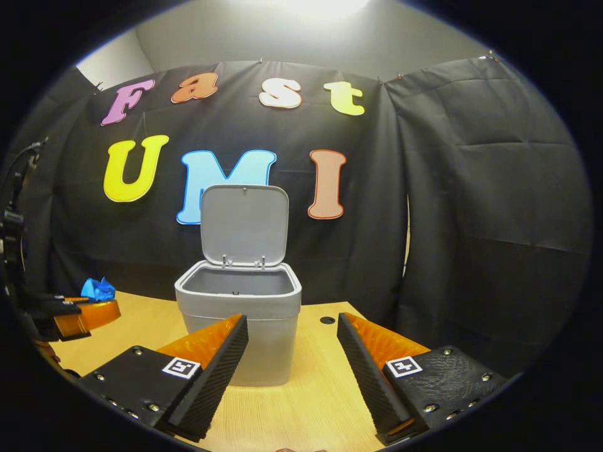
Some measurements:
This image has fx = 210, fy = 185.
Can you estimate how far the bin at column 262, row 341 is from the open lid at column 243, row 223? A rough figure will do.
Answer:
Approx. 11 inches
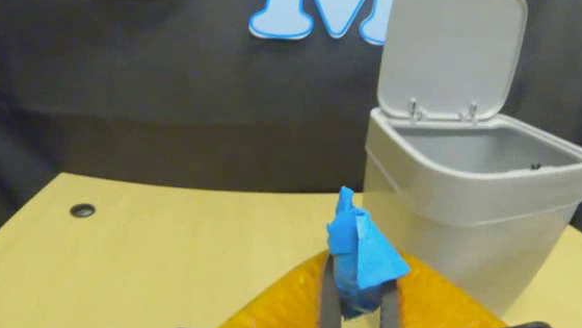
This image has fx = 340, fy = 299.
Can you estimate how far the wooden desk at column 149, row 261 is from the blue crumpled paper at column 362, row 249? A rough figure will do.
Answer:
Approx. 20 inches
